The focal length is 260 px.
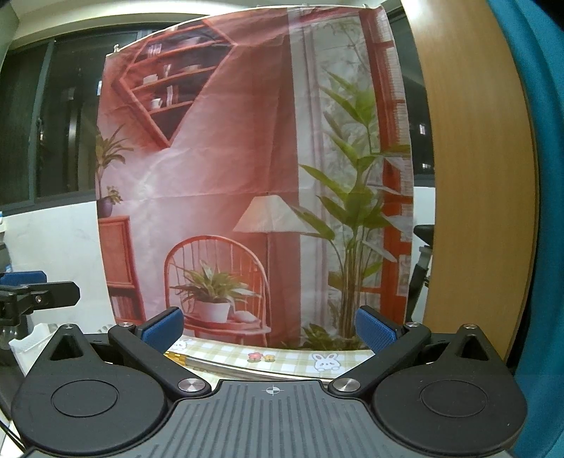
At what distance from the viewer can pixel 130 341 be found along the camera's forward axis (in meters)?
0.074

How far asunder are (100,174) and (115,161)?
101 millimetres

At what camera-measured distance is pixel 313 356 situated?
0.708 meters

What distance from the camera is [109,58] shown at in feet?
2.819

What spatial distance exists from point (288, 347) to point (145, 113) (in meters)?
1.091

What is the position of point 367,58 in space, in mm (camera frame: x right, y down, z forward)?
(349, -666, 721)

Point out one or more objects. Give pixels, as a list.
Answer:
- white basket (31, 340)

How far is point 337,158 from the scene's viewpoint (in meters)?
0.809

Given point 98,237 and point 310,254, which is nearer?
point 310,254

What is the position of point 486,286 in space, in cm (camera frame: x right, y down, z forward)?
(51.4, 9.9, 46.4)

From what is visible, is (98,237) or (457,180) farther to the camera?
(98,237)

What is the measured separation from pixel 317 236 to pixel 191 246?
451mm

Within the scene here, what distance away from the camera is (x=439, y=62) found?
1.605 feet

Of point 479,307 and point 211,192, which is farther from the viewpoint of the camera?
point 211,192

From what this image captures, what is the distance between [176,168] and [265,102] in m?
0.398

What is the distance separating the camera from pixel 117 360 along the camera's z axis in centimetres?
7.5

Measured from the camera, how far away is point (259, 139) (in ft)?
2.744

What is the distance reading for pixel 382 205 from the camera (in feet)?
2.658
